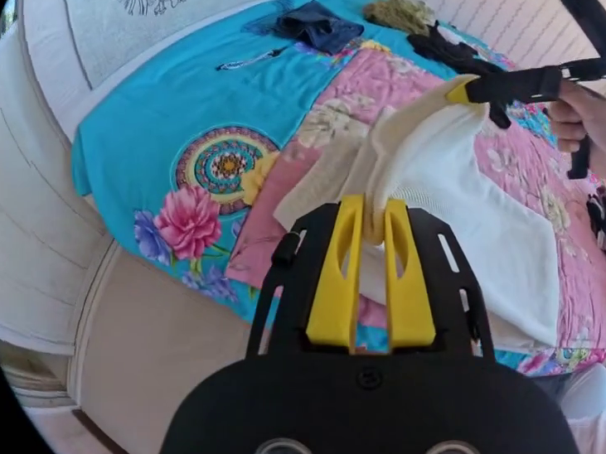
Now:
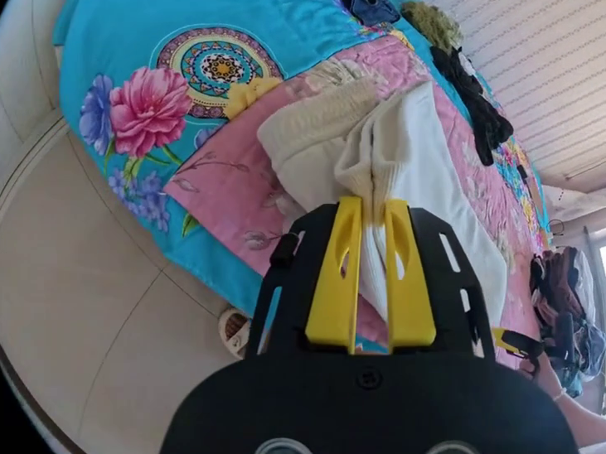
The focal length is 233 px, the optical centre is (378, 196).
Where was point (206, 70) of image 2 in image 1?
[216, 173]
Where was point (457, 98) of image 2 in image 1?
[451, 74]
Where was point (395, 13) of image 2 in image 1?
[356, 27]
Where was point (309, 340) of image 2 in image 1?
on the gripper
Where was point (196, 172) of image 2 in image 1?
[243, 255]
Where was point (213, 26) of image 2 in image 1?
[205, 132]
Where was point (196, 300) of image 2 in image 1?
hidden
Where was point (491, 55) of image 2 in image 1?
[470, 12]
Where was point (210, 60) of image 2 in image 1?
[217, 163]
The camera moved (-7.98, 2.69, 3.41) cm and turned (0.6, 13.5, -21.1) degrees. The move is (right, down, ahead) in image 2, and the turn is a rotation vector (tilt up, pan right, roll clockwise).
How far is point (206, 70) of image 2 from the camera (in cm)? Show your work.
In image 1: (216, 173)
Lens distortion: too large to triangulate
Depth: about 24.3 cm
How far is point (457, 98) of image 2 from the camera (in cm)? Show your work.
In image 1: (451, 74)
Lens distortion: too large to triangulate
Depth: about 93.3 cm
